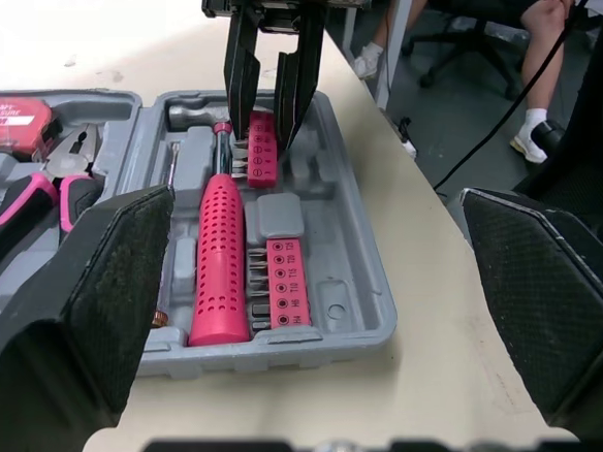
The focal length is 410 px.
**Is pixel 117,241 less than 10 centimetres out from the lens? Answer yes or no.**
yes

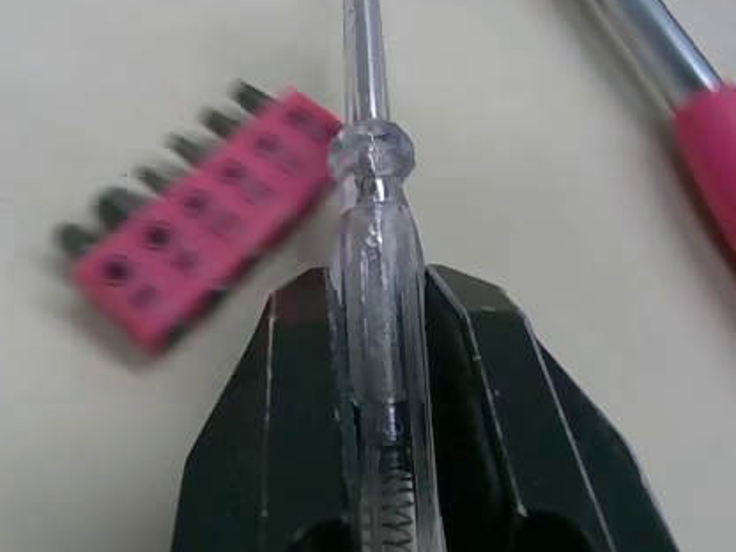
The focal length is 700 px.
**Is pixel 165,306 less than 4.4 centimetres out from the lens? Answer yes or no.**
no

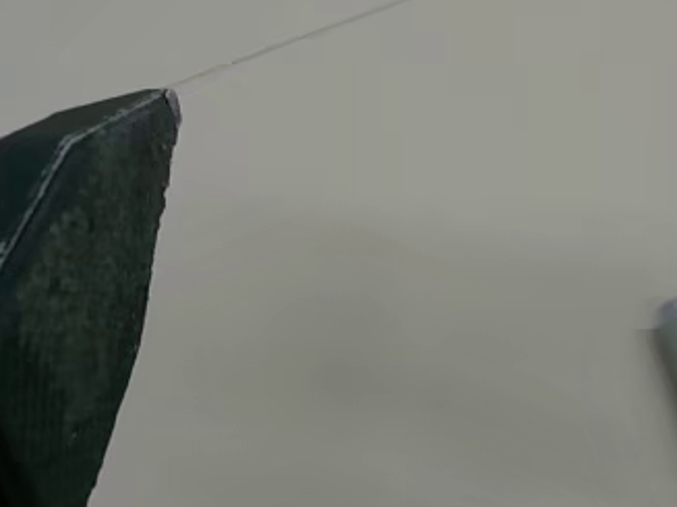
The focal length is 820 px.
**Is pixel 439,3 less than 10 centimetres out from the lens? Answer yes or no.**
no

